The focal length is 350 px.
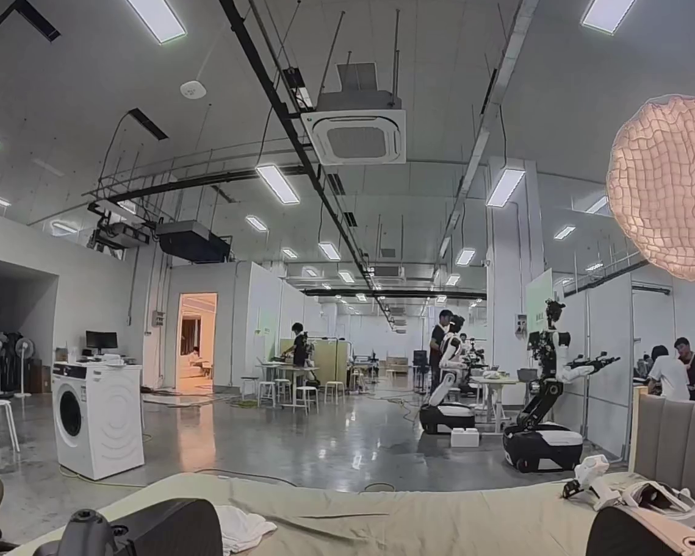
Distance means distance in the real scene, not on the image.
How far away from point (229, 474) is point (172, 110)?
19.869 feet

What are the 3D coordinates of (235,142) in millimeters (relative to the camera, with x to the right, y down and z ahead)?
(-2263, -2733, 6517)

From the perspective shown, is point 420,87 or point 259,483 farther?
point 420,87

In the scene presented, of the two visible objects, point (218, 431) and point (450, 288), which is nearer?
point (218, 431)

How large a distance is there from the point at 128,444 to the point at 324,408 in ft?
12.976

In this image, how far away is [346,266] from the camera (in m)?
8.465

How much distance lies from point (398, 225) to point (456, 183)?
74.71 inches

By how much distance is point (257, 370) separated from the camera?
714.9cm

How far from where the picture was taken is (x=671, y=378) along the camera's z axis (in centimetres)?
229.3

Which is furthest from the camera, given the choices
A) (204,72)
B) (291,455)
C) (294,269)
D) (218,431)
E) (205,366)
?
(294,269)

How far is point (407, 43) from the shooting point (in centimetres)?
425.1

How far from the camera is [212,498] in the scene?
975mm

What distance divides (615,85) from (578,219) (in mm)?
3876

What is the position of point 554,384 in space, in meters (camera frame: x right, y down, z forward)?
(1.792, 0.880, 2.518)

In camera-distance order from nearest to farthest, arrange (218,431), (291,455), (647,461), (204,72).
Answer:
(647,461), (291,455), (218,431), (204,72)

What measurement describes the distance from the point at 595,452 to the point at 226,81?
23.301 ft

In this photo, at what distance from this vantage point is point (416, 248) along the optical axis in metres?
8.444

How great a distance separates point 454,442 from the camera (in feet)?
10.895

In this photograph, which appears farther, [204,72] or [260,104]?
[260,104]

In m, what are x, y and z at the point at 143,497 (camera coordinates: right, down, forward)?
(-0.755, 0.700, 0.912)

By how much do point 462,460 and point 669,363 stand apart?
2445 mm

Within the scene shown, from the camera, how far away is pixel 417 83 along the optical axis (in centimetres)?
500.1

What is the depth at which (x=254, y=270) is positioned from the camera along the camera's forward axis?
297.90 inches
